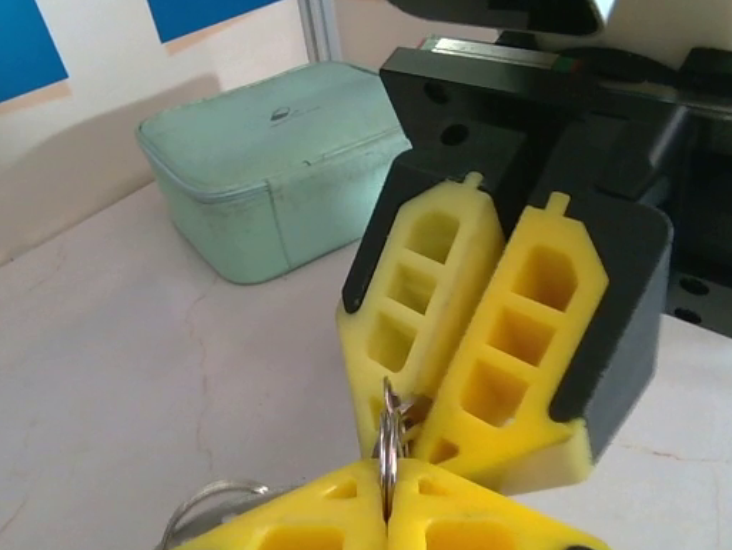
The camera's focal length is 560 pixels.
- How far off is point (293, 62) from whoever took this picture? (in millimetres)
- Estimated at 868 mm.
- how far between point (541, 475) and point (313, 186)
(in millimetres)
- That's roughly 372 mm.
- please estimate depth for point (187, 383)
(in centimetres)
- 39 cm.
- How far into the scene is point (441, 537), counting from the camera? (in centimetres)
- It's about 7 cm away.
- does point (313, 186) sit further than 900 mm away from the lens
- Nope.
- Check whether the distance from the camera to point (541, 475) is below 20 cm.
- Yep.
